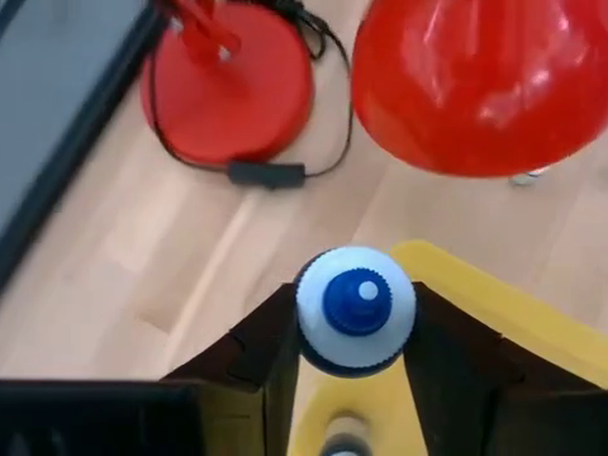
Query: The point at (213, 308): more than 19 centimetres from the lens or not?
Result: Yes.
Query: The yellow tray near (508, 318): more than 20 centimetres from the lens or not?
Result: Yes.
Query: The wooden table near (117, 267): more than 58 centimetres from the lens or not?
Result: No.
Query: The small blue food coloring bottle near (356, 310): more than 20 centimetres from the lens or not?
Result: No.
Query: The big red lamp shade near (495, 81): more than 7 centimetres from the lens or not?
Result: Yes.
